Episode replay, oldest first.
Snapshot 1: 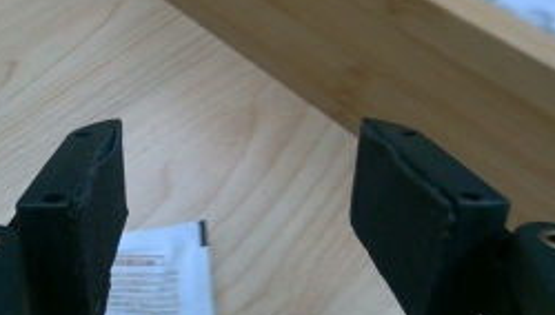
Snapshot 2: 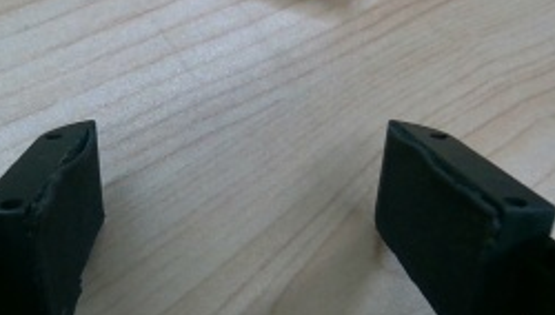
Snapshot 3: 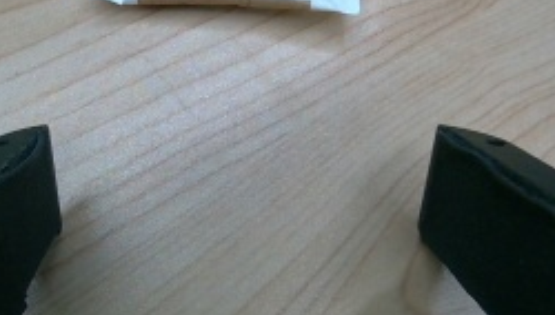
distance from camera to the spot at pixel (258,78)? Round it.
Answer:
0.12 m.
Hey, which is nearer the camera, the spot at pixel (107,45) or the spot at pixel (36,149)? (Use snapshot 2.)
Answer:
The spot at pixel (36,149).
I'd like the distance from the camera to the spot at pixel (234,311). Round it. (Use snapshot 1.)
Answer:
0.17 m.
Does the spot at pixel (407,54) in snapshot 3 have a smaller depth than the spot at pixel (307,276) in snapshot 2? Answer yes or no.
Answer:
No.
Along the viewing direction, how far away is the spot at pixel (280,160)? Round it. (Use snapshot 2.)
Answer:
0.11 m.
